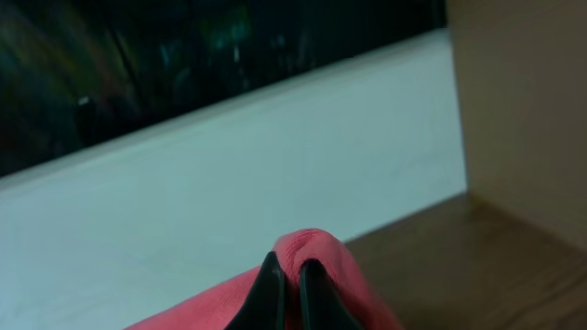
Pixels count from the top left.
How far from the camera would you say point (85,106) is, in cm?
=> 50.6 centimetres, roughly.
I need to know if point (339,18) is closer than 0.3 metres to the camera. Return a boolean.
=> False
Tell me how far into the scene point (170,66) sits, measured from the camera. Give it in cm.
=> Roughly 52.3 centimetres.
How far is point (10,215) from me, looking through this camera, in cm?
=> Roughly 51.2 centimetres from the viewpoint.
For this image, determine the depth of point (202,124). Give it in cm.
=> About 54.5 centimetres from the camera.
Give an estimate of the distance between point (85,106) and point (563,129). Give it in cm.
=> My estimate is 78.3 centimetres.
